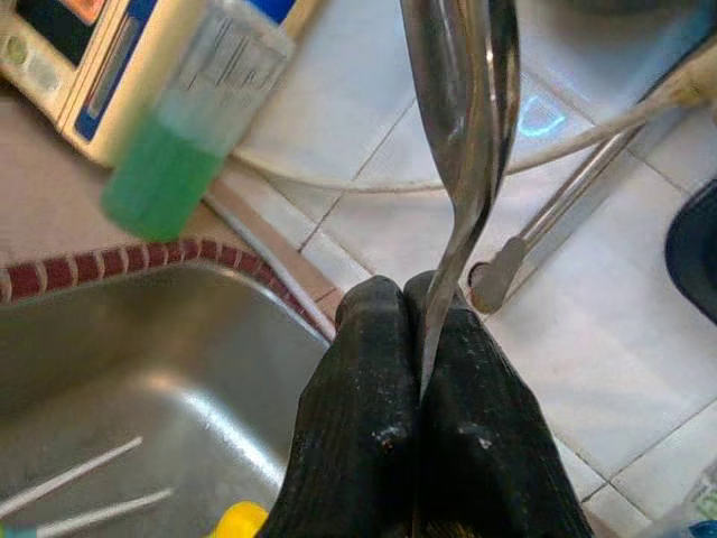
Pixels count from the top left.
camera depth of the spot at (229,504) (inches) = 14.5
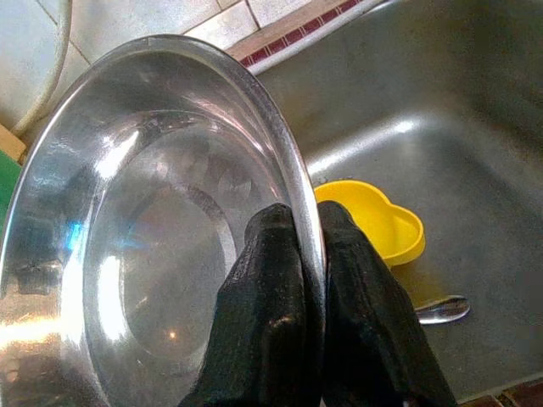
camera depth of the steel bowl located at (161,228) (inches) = 6.3
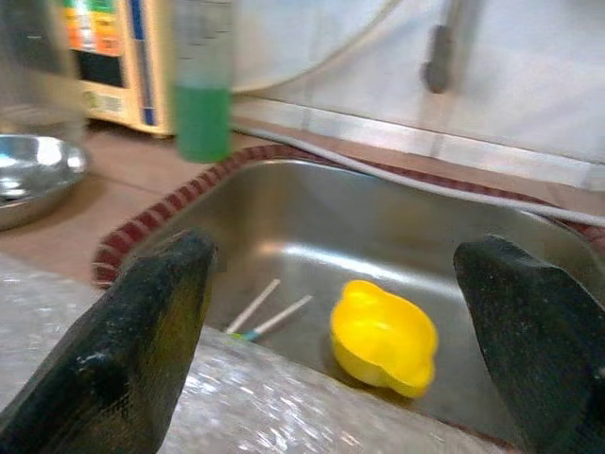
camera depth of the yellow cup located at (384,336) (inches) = 15.5
